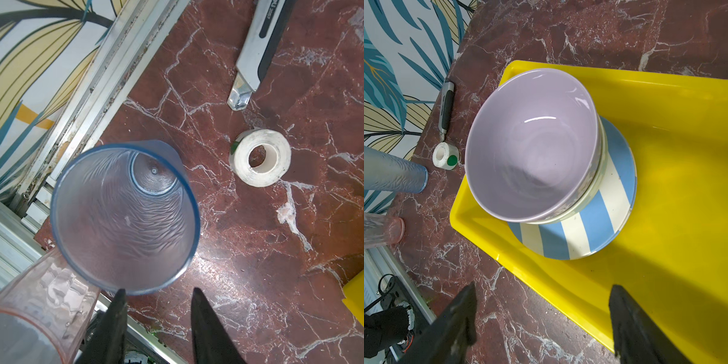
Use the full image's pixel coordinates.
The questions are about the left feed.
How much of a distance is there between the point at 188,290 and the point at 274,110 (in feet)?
0.77

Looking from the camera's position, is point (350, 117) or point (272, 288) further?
point (272, 288)

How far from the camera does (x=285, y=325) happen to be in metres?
0.30

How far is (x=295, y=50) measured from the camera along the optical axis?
215mm

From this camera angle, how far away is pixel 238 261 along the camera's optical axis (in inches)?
10.74

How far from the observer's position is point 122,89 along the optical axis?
223 millimetres

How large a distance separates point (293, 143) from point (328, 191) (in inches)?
2.61

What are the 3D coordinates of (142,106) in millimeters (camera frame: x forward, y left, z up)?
(225, 45, 79)

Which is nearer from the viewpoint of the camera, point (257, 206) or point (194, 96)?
point (194, 96)

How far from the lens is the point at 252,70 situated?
20.5 cm

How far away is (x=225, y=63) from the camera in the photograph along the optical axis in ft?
0.71

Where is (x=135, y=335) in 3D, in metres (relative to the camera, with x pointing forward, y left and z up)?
(0.302, 0.072, -0.216)

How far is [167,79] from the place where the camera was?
0.22 m

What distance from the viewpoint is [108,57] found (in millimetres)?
249

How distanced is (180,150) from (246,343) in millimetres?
276

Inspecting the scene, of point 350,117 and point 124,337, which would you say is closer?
point 124,337

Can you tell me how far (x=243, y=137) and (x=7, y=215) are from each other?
334 millimetres
